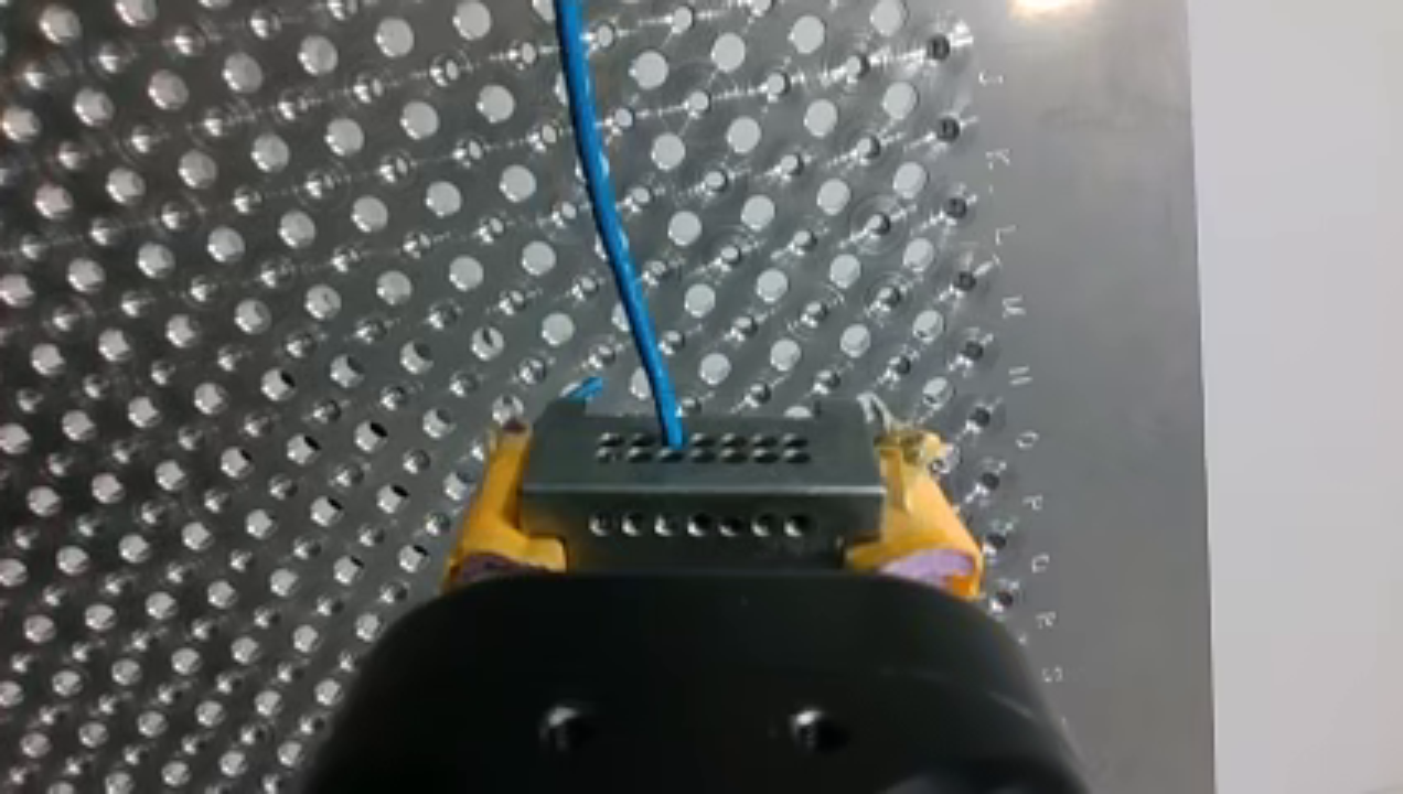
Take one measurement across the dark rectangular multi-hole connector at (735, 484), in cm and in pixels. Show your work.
True size ≈ 4.5 cm
Edges: (524, 484), (881, 484)
Apparent size = 881 − 524 = 357 px
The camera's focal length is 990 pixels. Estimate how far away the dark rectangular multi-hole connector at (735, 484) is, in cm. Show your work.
Depth = focal length × true size / apparent size = 990 × 4.5 / 357 = 12.5 cm
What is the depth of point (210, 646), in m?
0.31
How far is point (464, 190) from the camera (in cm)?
26.1
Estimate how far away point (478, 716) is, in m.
0.07
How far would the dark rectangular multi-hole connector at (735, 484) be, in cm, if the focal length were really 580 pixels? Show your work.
Depth = focal length × true size / apparent size = 580 × 4.5 / 357 = 7.3 cm
